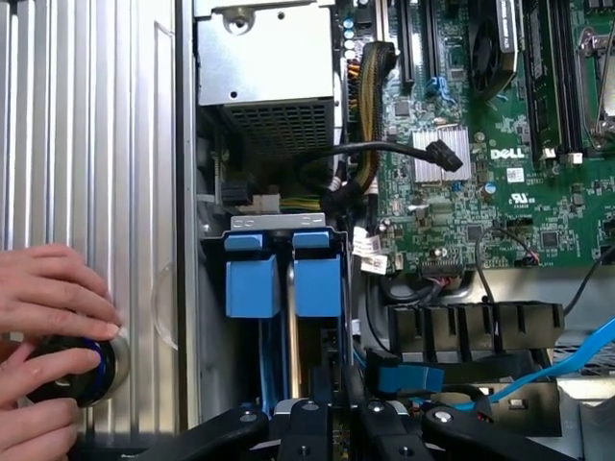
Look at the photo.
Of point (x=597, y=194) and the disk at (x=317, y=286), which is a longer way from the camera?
point (x=597, y=194)
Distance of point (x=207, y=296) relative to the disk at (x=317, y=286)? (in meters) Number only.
0.053
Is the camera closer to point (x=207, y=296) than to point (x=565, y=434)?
yes
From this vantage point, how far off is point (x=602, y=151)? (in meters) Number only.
0.305
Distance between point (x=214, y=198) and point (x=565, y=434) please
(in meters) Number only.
0.239
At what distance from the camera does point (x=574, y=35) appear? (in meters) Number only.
0.313
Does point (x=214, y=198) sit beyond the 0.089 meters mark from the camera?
yes
